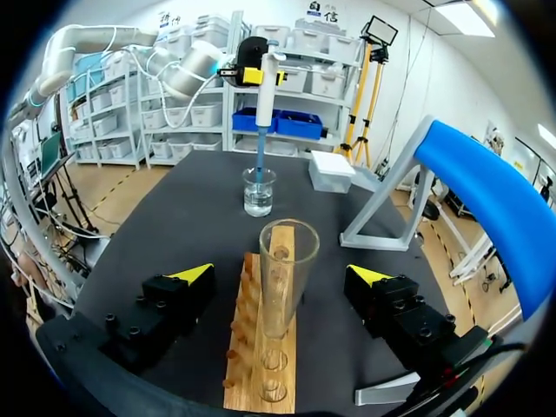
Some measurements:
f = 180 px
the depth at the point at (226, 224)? about 1.1ft
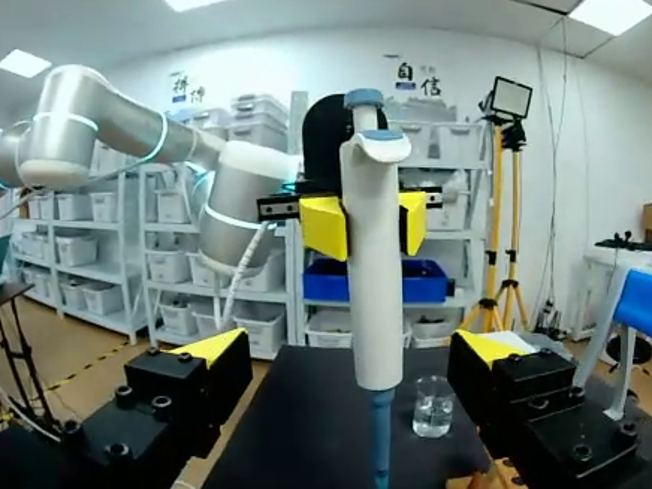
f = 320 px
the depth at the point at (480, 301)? about 5.5ft
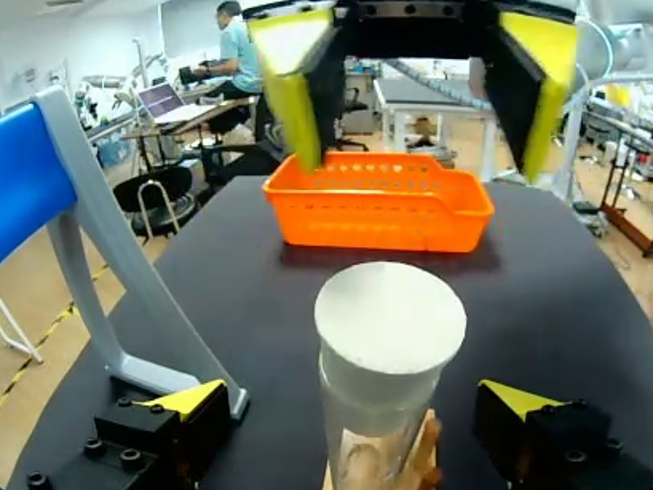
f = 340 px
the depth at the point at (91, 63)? about 11.7ft
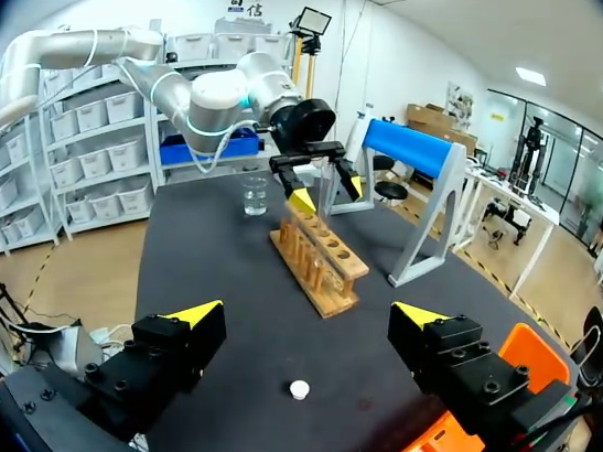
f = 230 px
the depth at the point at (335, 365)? about 0.9ft
